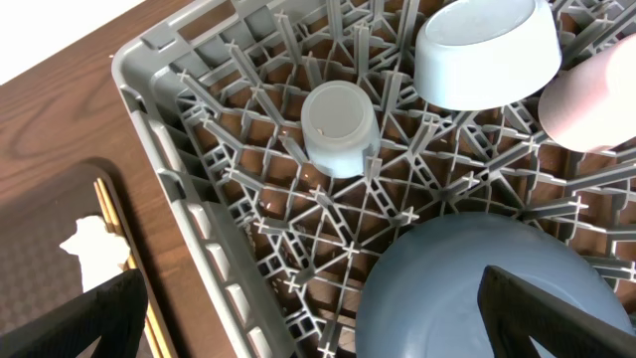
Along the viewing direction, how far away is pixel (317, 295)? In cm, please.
32.6 cm
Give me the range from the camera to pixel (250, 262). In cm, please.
32.7 cm
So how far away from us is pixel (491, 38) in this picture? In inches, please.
9.2 in
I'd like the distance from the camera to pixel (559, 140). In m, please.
0.283 m
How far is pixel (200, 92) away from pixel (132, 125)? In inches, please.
5.4 in
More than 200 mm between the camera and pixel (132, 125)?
yes
